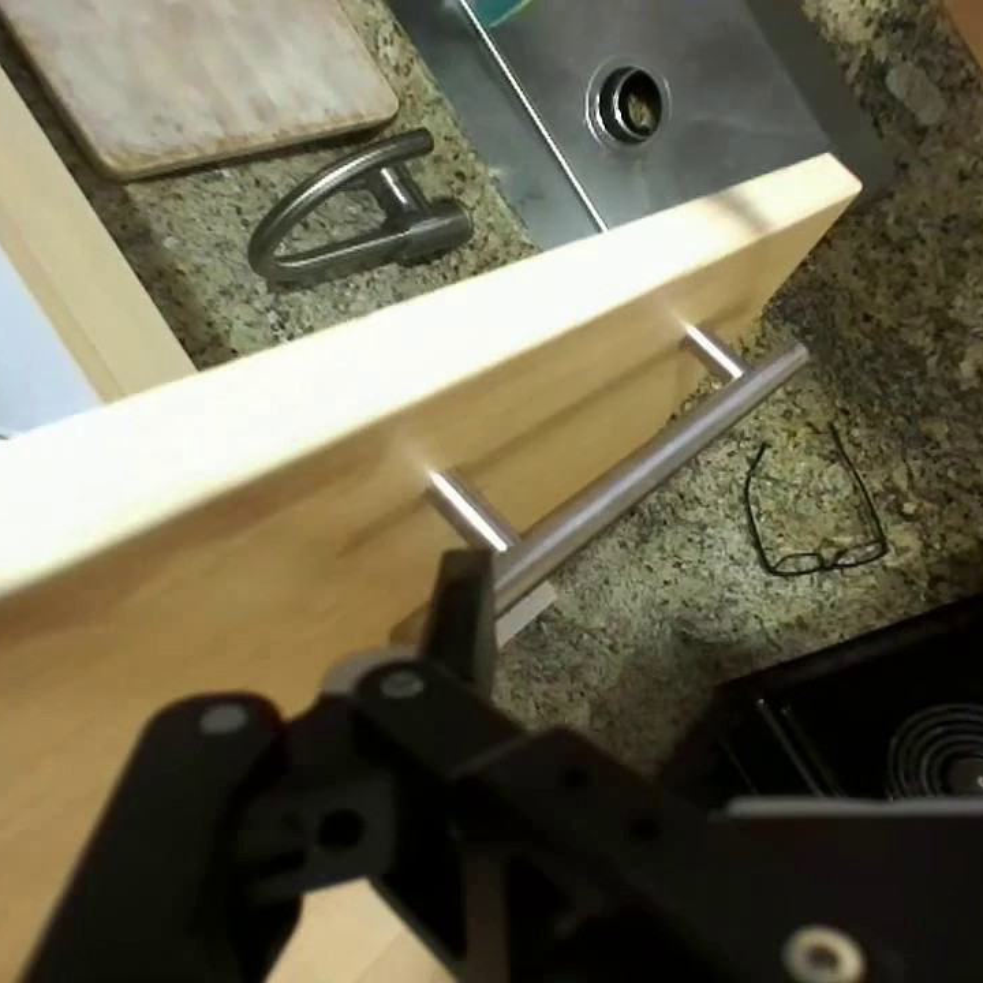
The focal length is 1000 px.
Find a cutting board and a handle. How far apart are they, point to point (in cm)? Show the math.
Cutting board: pixel (190, 83), depth ~ 100.2 cm
Handle: pixel (428, 227), depth ~ 113.8 cm
Gap in the image plane ~ 24.1 cm
Depth gap = 113.8 - 100.2 = 13.6 cm
Total distance = sqrt(gap in the image plane**2 + depth gap**2) = sqrt(24.1**2 + 13.6**2) = 27.7 cm
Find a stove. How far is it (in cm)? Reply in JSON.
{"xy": [942, 707], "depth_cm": 104.4}
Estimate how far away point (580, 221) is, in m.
1.250
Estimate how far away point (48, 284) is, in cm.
57.0
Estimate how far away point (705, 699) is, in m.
1.237
